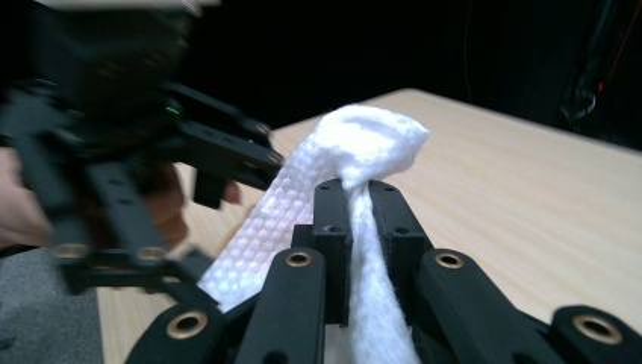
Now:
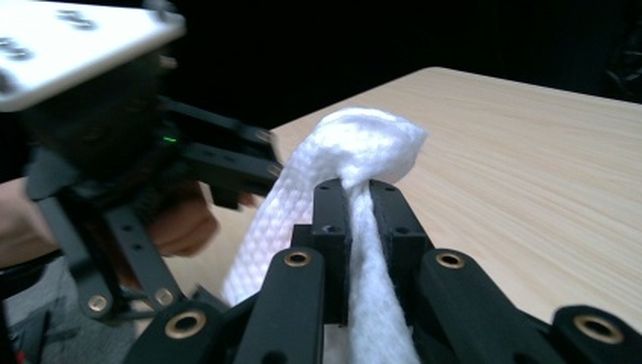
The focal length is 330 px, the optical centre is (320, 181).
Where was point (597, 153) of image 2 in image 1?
[555, 183]
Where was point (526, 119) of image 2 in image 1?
[494, 146]
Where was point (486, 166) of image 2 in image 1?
[458, 188]
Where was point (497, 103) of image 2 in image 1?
[468, 130]
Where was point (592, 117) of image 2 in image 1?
[551, 150]
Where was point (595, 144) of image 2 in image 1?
[554, 175]
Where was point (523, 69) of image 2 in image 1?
[488, 98]
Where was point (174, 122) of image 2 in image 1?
moved
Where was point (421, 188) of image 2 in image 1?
hidden
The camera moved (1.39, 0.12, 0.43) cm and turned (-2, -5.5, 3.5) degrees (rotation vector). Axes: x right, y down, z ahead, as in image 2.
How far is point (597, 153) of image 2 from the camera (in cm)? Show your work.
Same point in image 1: (555, 183)
Lens distortion: small
With the camera's turn undone = (555, 183) rotated by (2, 5.5, -3.5) degrees = (606, 155)
Shift in x = 606 - 597 = 9 px, too small to triangulate
Depth ≈ 34.3 cm
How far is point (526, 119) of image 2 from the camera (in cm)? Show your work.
Same point in image 1: (494, 146)
Lens distortion: small
With the camera's turn undone = (494, 146) rotated by (2, 5.5, -3.5) degrees = (535, 120)
Shift in x = 535 - 526 = 9 px, too small to triangulate
Depth ≈ 42.7 cm
